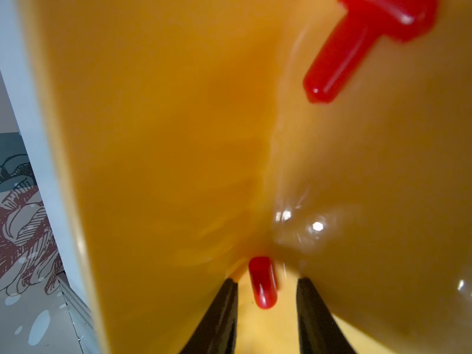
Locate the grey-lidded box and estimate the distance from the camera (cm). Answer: I can't tell, because I don't see any grey-lidded box.
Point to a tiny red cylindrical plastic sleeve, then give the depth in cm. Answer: (262, 283), 10 cm
